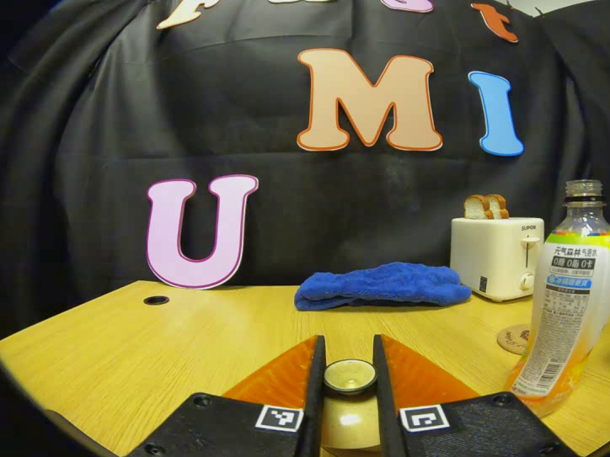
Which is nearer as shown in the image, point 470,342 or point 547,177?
point 470,342

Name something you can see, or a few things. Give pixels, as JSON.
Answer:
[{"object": "teacup lid", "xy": [350, 378]}]

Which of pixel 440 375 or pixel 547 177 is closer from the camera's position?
pixel 440 375

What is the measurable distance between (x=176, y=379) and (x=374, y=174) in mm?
625

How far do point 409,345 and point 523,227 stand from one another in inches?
12.58

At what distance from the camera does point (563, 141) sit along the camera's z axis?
1.885 ft

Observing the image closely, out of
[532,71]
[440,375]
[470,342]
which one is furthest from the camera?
[532,71]

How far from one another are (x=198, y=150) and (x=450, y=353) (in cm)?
74.7

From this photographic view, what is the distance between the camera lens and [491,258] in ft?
1.35

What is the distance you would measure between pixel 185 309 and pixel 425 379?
49.2 centimetres

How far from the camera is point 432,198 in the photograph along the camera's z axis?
2.127ft

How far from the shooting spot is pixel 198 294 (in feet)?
1.85

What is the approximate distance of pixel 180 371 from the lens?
0.25 metres

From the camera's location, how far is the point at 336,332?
374 millimetres

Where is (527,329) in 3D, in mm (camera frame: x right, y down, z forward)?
(307, 173, 262)

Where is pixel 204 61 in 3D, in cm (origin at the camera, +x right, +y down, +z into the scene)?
(-33.3, -56.0, 62.9)

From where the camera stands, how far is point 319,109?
0.60m

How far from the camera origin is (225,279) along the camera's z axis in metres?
0.61
